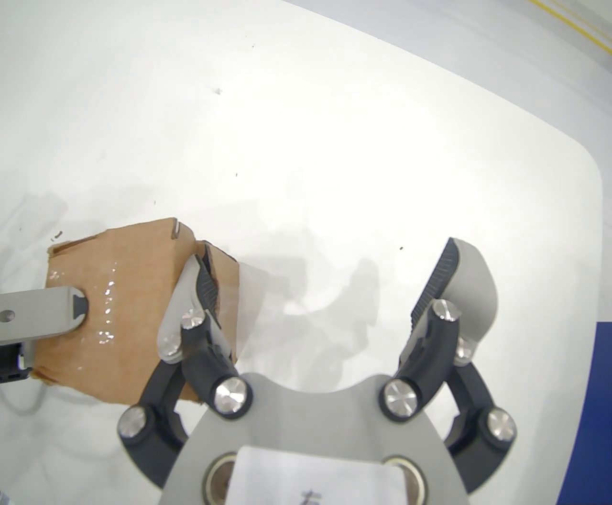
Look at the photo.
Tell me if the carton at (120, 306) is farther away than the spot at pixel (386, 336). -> no
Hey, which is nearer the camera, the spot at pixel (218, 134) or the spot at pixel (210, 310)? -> spot at pixel (210, 310)
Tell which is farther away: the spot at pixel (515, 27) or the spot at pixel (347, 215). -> spot at pixel (515, 27)
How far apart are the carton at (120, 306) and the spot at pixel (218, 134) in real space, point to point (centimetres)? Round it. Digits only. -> 19
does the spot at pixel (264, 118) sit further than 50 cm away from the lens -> no
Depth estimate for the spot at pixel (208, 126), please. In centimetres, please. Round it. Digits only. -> 23
